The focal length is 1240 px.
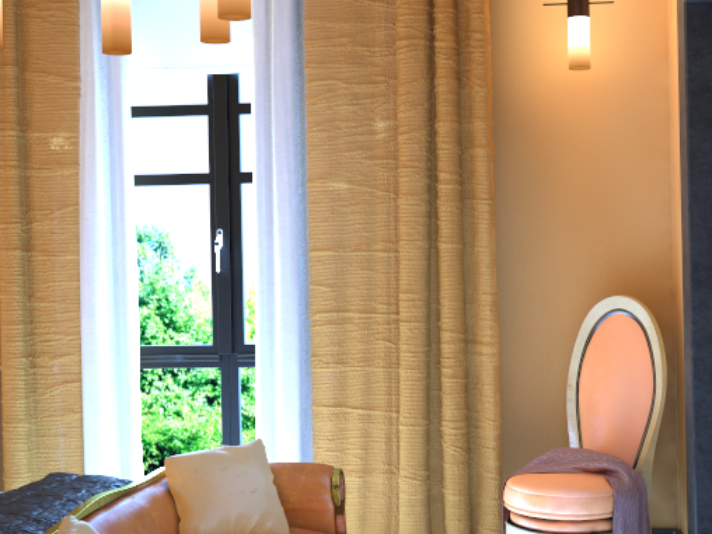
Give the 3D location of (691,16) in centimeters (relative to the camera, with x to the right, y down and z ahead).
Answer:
(113, -85, 413)

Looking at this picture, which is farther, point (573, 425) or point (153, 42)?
point (153, 42)

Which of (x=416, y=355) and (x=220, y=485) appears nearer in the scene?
(x=220, y=485)

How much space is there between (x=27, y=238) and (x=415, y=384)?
170cm

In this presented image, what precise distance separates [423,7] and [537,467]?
1.83m

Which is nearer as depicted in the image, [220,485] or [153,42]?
[220,485]

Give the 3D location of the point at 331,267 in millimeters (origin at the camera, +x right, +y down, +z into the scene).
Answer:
(-96, 0, 4991)

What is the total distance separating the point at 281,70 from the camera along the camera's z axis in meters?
5.00

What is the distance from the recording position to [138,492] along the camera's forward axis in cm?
396

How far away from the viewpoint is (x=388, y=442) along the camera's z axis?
4.98m

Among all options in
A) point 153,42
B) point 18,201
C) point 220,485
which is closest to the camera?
point 220,485

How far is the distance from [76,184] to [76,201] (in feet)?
0.22

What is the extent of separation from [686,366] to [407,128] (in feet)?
4.68

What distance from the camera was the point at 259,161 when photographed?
508cm

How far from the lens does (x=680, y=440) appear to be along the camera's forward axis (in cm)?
487

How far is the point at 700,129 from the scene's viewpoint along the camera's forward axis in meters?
4.13

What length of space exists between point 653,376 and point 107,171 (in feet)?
7.72

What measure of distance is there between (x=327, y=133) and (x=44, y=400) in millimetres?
1589

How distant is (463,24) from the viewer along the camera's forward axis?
490 centimetres

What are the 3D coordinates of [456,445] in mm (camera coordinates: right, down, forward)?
(393, 696, 4849)

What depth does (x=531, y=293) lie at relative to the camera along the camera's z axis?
16.5 feet

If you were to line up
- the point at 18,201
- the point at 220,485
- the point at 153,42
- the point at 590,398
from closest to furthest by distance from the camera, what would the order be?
the point at 220,485
the point at 590,398
the point at 18,201
the point at 153,42

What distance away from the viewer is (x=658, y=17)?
493 cm
